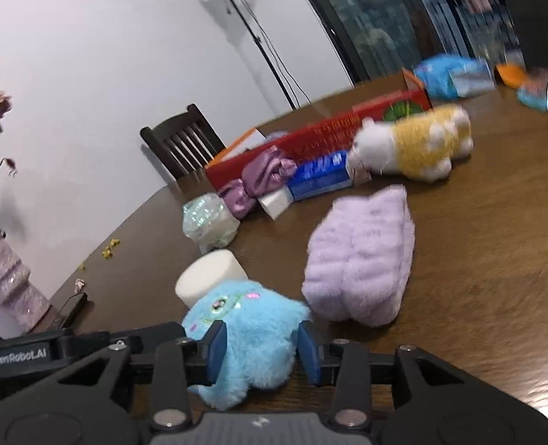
Operator: How far off is the red box seen at (327, 135) from whoever took this picture? No need to be exact.
Robot: About 14 inches.
Operator: Relative to the camera, is the surface at (398, 104) farther off than the surface at (494, 84)?
Robot: No.
Operator: The lilac fluffy cloth seen at (362, 255) and the white-and-yellow alpaca plush seen at (414, 147): which is further from the camera?
Robot: The white-and-yellow alpaca plush.
Operator: Camera distance of the surface at (417, 32)? No need to be exact.
Robot: About 53 inches.
